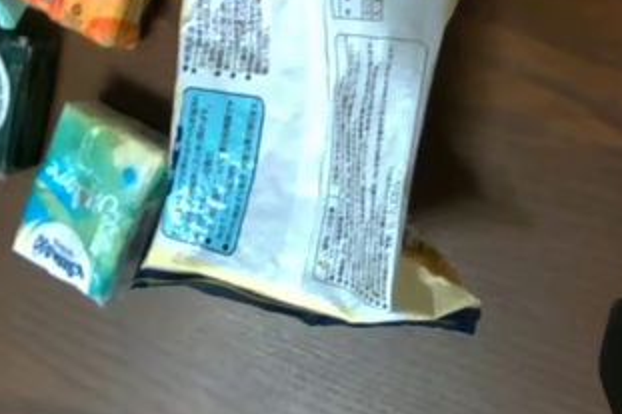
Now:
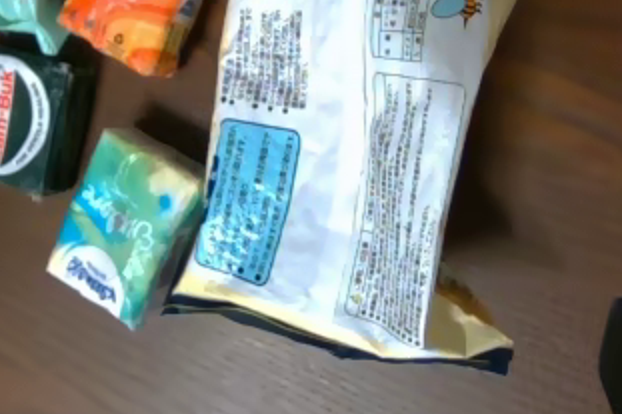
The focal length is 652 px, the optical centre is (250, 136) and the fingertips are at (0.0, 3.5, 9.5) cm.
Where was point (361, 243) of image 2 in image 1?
[327, 208]
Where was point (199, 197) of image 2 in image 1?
[163, 168]
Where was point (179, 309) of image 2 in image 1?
[147, 282]
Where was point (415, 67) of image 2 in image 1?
[375, 26]
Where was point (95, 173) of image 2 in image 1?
[58, 148]
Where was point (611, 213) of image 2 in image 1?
[576, 170]
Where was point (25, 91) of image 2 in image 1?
out of view
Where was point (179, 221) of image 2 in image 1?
[144, 193]
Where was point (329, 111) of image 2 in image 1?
[292, 76]
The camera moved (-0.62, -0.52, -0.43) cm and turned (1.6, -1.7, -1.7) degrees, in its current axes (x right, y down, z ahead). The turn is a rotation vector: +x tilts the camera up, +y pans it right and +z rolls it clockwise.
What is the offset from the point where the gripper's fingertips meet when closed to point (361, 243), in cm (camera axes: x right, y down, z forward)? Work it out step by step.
Same point in image 1: (327, 208)
Lens distortion: small
Corrected for the turn = (327, 208) rotated by (-1.6, 1.7, 1.7) degrees = (345, 229)
Disparity in x = 345 - 361 = -16 px
Pixels from centre = 345 - 250 = 95 px
Depth = (focal length · move right - pixels from centre · move ahead) / disparity = (652 · (-0.62) - 95 · (-0.43)) / (-16) = (-404.24 - (-40.85)) / (-16) = -363.39 / (-16) = 22.7 cm
Right of the camera = (x - centre x) · depth / focal length = (361 - 250) · 22.7 / 652 = 3.9 cm
Down from the camera = (y - centre y) · depth / focal length = (243 - 136) · 22.7 / 652 = 3.7 cm
From the fingertips = (right, down, depth) - fingertips = (3.9, 3.7, 22.7) - (0.0, 3.5, 9.5) = (3.9, 0.2, 13.2) cm
Between the fingers? no
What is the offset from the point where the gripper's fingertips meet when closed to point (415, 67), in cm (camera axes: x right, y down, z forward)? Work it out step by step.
Same point in image 1: (375, 26)
Lens distortion: small
Corrected for the turn = (375, 26) rotated by (-1.6, 1.7, 1.7) degrees = (398, 48)
Disparity in y = 48 - 67 = -19 px
Pixels from centre = 48 - 136 = -88 px
Depth = (focal length · move down - pixels from centre · move ahead) / disparity = (652 · (-0.52) - (-88) · (-0.43)) / (-19) = (-339.04 - 37.84) / (-19) = -376.88 / (-19) = 19.8 cm
Right of the camera = (x - centre x) · depth / focal length = (415 - 250) · 19.8 / 652 = 5.0 cm
Down from the camera = (y - centre y) · depth / focal length = (67 - 136) · 19.8 / 652 = -2.1 cm
From the fingertips = (right, down, depth) - fingertips = (5.0, -2.1, 19.8) - (0.0, 3.5, 9.5) = (5.0, -5.6, 10.3) cm
Between the fingers? no
